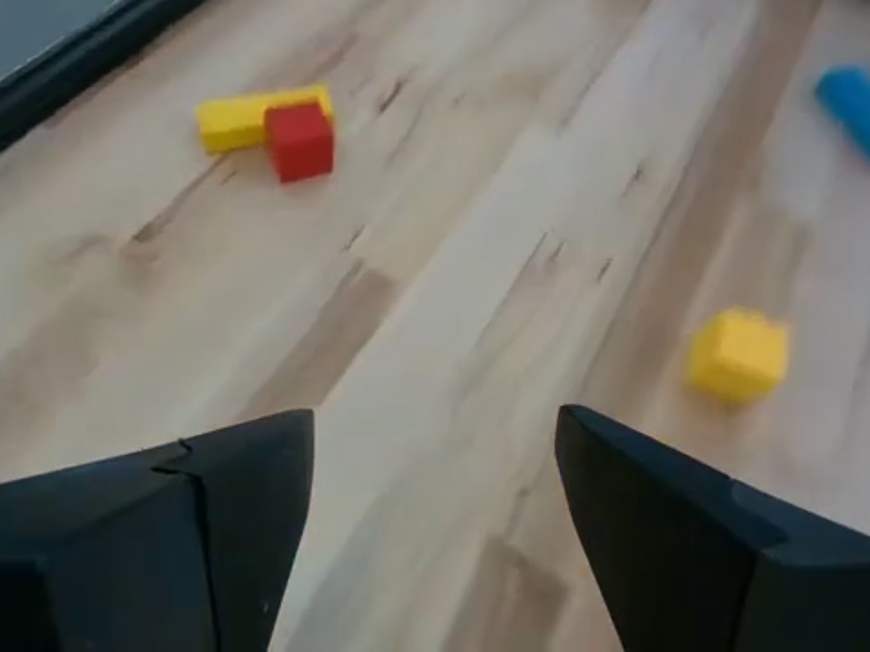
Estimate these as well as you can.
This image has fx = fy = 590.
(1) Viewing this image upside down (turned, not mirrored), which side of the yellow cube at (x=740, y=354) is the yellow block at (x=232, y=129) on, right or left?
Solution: right
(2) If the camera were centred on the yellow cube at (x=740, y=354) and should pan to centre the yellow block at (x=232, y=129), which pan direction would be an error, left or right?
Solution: right
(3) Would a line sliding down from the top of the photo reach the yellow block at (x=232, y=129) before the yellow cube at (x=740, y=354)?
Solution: yes
